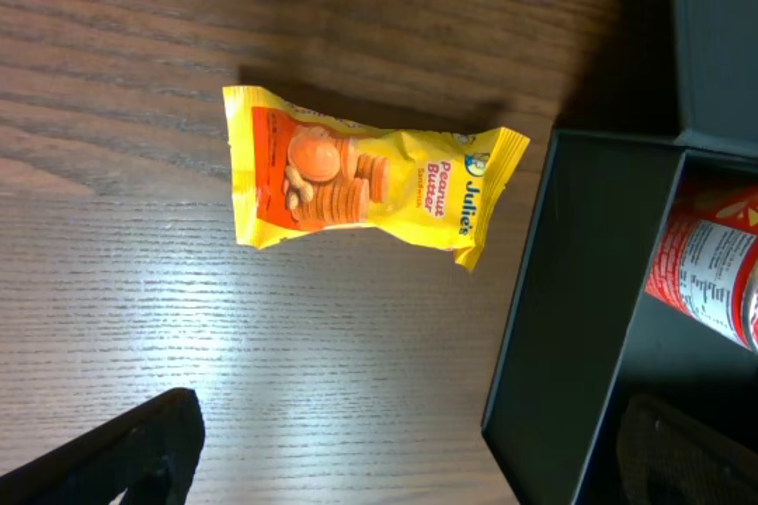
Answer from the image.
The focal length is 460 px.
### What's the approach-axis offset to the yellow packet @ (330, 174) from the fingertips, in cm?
10.3

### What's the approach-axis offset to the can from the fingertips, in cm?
6.9

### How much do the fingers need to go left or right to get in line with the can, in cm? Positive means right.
12.2

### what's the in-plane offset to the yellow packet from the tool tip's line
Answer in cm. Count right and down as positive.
[-2.9, -2.1]

